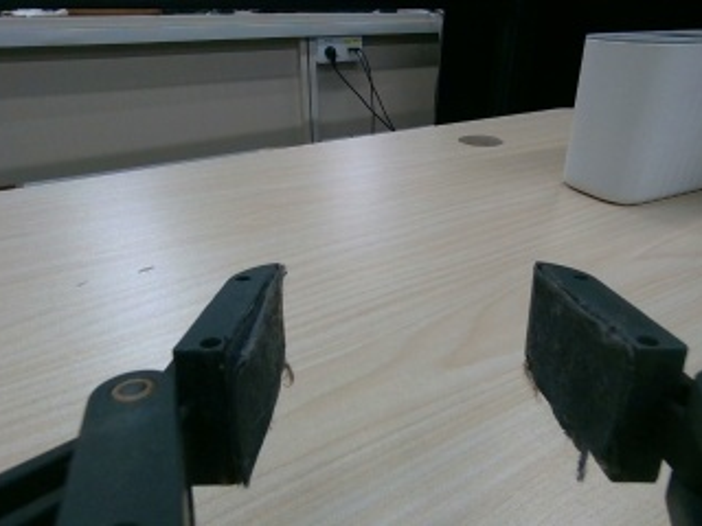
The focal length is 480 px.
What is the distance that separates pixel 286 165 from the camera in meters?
0.43

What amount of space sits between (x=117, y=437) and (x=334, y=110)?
5.642 feet

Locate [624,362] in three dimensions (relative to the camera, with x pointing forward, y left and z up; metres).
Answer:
(0.069, -0.041, -0.015)

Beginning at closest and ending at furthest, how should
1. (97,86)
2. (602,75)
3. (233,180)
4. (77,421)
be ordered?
(77,421) < (602,75) < (233,180) < (97,86)

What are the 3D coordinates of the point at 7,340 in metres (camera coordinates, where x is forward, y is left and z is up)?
(0.209, 0.148, -0.034)

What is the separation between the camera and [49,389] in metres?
0.18

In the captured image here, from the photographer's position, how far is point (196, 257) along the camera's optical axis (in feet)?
0.90

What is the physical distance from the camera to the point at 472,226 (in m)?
0.31

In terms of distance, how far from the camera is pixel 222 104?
1.48 metres

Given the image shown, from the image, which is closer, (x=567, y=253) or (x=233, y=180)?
(x=567, y=253)

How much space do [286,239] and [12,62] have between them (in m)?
1.30

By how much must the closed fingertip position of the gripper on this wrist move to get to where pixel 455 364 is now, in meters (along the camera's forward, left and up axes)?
(0.080, -0.028, -0.035)

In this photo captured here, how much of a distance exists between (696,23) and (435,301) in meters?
1.08

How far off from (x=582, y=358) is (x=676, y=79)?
12.04 inches

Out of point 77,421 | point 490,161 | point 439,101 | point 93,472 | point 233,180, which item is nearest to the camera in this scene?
point 93,472

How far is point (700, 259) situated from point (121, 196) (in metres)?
0.40

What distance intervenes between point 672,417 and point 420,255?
211 millimetres

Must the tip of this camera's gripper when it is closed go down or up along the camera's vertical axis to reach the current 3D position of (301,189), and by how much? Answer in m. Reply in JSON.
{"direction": "up", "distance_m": 0.064}

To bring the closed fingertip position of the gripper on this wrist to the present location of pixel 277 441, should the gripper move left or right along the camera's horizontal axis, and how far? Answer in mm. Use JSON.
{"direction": "left", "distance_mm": 39}

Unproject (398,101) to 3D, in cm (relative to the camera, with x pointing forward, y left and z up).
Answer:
(178.0, -17.9, 60.7)

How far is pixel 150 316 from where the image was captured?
8.78 inches

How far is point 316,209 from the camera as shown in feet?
1.12

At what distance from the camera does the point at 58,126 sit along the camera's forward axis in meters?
1.30

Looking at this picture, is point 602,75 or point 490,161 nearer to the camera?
point 602,75

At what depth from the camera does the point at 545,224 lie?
0.32 m

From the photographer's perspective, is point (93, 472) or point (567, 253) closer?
point (93, 472)

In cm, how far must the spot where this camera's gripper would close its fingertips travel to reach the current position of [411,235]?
19.1
